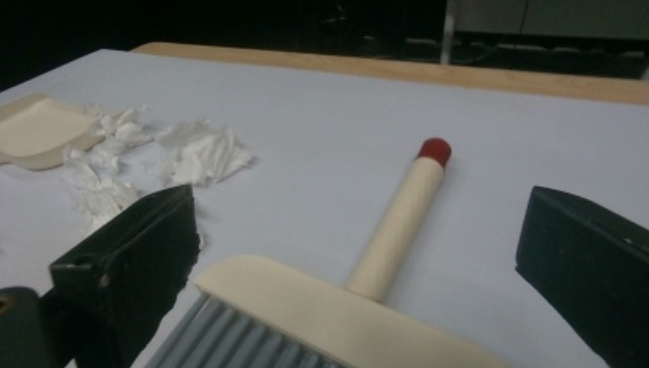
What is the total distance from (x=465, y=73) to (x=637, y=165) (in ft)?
0.73

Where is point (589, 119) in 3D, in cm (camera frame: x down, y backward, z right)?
(-5.5, -29.3, 22.7)

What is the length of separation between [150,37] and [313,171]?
1027 millimetres

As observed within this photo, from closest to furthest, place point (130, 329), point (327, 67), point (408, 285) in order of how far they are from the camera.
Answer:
point (130, 329), point (408, 285), point (327, 67)

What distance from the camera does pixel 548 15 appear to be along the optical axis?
1.38m

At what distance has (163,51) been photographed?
600 millimetres

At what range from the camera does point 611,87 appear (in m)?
0.36

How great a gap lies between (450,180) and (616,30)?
159.5 cm

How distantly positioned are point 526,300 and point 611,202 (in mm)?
102

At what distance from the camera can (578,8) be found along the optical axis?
132.1cm

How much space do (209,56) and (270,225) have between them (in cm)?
42.8

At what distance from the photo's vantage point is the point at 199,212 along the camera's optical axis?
9.93 inches

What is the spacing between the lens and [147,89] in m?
0.44

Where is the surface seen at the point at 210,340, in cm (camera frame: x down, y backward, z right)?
(7.3, -16.1, -5.3)

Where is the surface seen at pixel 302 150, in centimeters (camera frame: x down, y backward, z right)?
(-2.9, -29.8, -1.9)

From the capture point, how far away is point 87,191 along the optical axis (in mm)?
276

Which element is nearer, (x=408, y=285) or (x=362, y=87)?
(x=408, y=285)

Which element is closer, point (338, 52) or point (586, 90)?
point (586, 90)

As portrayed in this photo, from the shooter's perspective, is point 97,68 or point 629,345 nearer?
point 629,345

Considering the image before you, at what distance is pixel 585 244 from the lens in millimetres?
71

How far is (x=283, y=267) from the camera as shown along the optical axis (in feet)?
0.59

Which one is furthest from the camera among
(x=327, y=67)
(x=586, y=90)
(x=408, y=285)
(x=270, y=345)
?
(x=327, y=67)

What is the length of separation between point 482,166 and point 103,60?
58.4 cm
